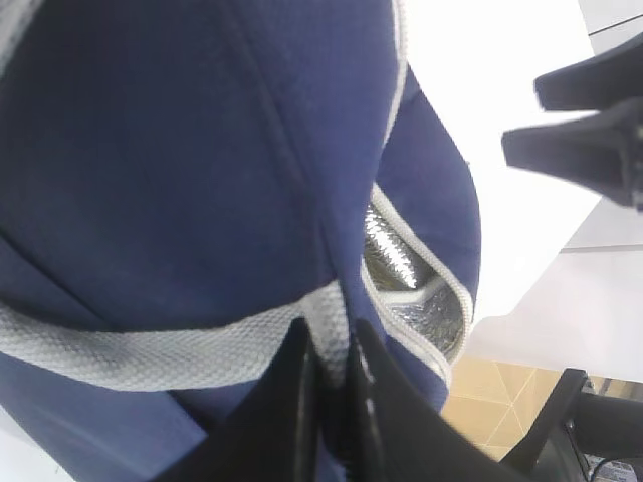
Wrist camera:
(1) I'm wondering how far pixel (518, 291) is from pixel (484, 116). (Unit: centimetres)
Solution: ~19.5 centimetres
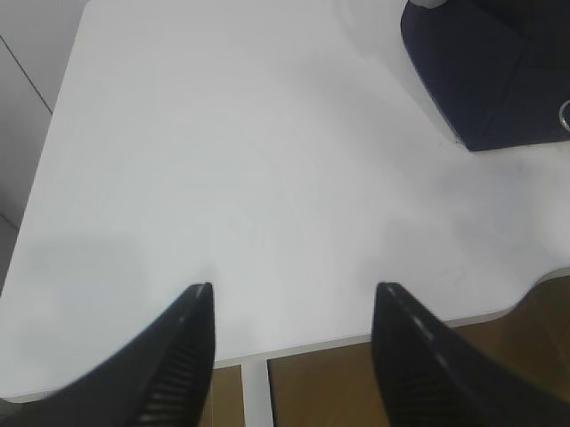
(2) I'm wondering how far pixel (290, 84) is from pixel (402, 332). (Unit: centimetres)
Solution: ~46.2 centimetres
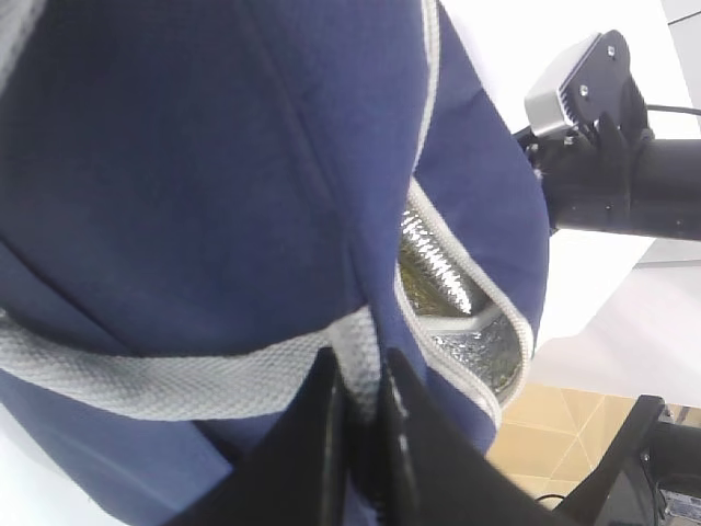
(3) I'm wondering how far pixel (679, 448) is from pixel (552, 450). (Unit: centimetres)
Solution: ~123.6 centimetres
